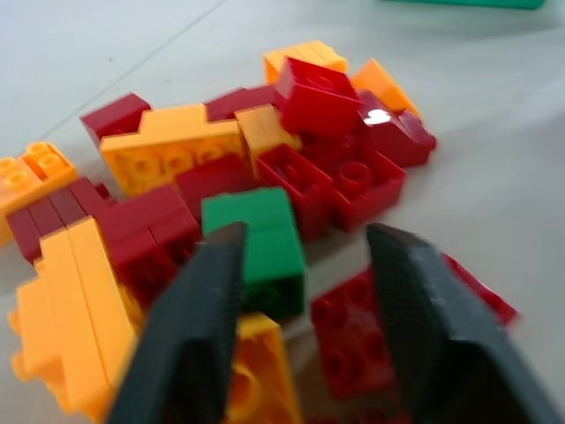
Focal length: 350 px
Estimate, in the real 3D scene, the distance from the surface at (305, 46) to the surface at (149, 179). 12.0cm
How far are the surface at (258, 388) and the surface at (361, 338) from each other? 3.4cm
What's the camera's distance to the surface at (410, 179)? 16.8cm
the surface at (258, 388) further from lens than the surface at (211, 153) Nope
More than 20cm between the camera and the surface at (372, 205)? Nope
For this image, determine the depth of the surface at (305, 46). 20.5cm
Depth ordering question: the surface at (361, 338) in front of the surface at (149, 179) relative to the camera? Yep
